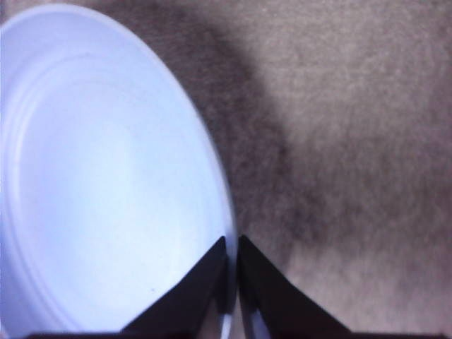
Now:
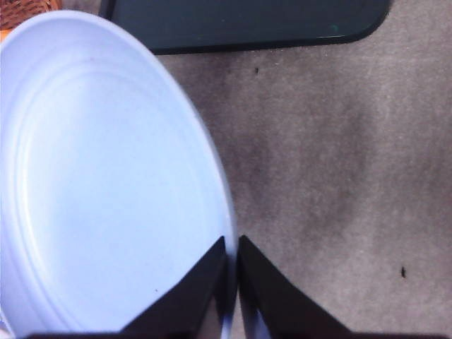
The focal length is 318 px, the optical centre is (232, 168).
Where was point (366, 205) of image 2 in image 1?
[389, 233]
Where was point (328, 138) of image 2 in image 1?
[328, 110]
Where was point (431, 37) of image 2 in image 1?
out of view
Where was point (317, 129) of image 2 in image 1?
[310, 93]
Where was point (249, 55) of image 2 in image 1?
out of view
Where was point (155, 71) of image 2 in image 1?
moved
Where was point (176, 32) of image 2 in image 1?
out of view
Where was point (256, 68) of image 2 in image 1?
out of view
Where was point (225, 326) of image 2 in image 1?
moved
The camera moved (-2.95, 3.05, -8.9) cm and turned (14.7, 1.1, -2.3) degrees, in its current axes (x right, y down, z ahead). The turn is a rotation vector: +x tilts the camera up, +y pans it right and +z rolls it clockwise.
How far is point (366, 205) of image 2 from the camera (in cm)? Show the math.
In image 1: (389, 233)
Lens distortion: small
Without the rotation = (389, 233) rotated by (-14.7, -1.1, 2.3) degrees = (391, 331)
Parallax in y = 331 - 205 = 126 px
Pixels from centre = 331 - 168 = 163 px
Depth = (focal length × move down - pixels from centre × move ahead) / parallax = (318 × 3.05 - 163 × (-8.9)) / 126 = (969.9 - (-1450.7)) / 126 = 2420.6 / 126 = 19.2 cm
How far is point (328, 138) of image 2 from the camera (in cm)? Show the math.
In image 1: (328, 110)
Lens distortion: small
Without the rotation = (328, 110) rotated by (-14.7, -1.1, 2.3) degrees = (321, 196)
Parallax in y = 196 - 138 = 58 px
Pixels from centre = 196 - 168 = 28 px
Depth = (focal length × move down - pixels from centre × move ahead) / parallax = (318 × 3.05 - 28 × (-8.9)) / 58 = (969.9 - (-249.2)) / 58 = 1219.1 / 58 = 21.0 cm
